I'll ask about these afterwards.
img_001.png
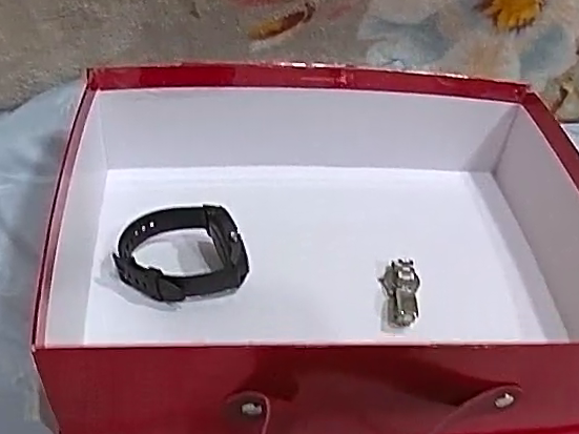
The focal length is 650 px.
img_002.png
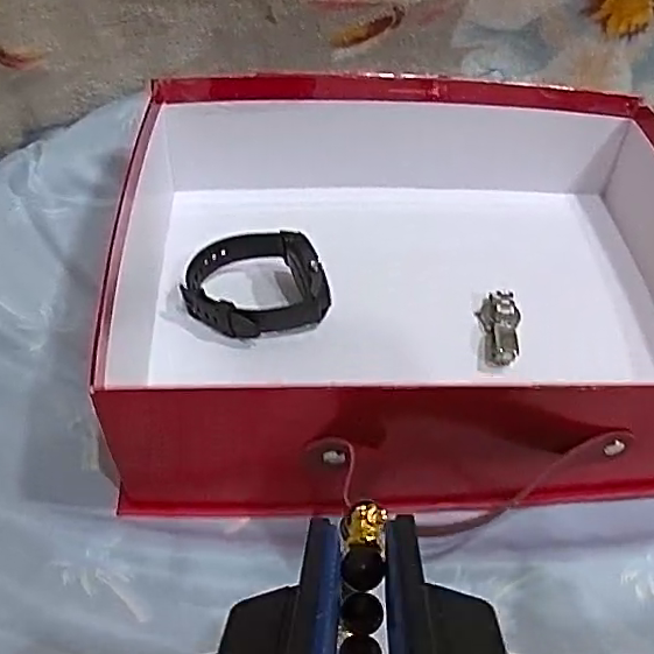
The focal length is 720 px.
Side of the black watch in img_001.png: left.
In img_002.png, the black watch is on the left.
